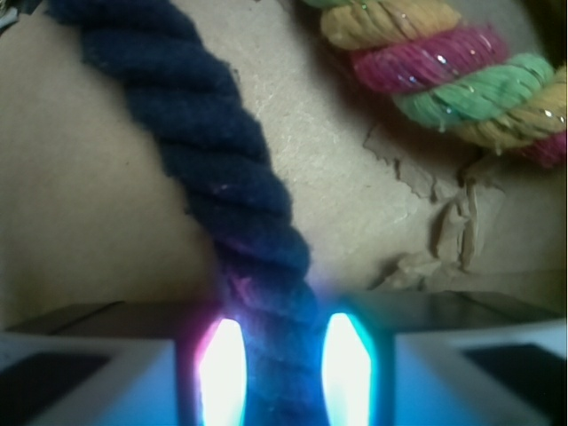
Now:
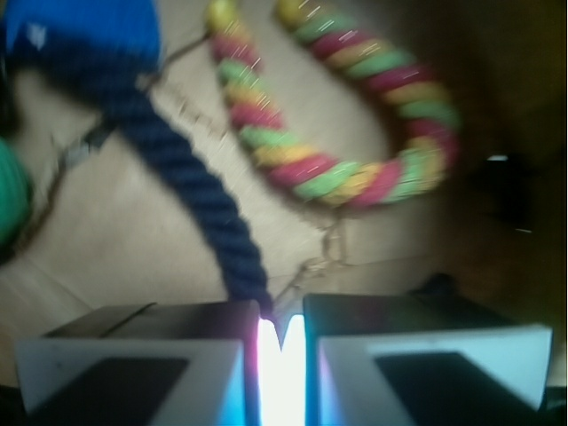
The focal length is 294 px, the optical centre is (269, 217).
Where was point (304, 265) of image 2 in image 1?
[392, 265]
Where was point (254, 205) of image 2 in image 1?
[307, 140]
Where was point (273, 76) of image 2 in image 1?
out of view
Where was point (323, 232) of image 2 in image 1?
[437, 207]
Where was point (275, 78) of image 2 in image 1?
out of view
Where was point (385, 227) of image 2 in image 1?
[540, 211]
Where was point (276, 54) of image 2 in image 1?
out of view
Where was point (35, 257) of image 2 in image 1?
out of view
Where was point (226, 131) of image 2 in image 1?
out of view
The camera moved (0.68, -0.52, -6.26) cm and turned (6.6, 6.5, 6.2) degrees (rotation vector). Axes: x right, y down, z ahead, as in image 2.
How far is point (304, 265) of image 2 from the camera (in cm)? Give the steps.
Match in image 1: (392, 265)
Lens distortion: small
With the camera's turn undone = (392, 265) rotated by (-6.6, -6.5, -6.2) degrees = (363, 286)
Shift in x = 363 − 304 = 59 px
Pixels from centre = 363 − 269 = 94 px
Depth = (focal length × move right − pixels from centre × move ahead) / shift = (294 × 0.68 − 94 × (-6.26)) / 59 = (199.92 − (-588.44)) / 59 = 788.36 / 59 = 13.4 cm
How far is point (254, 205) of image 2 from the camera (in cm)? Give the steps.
Match in image 1: (307, 140)
Lens distortion: small
With the camera's turn undone = (307, 140) rotated by (-6.6, -6.5, -6.2) degrees = (267, 174)
Shift in y = 174 − 205 = -31 px
Pixels from centre = 174 − 217 = -43 px
Depth = (focal length × move down − pixels from centre × move ahead) / shift = (294 × (-0.52) − (-43) × (-6.26)) / (-31) = (-152.88 − 269.18) / (-31) = -422.06 / (-31) = 13.6 cm
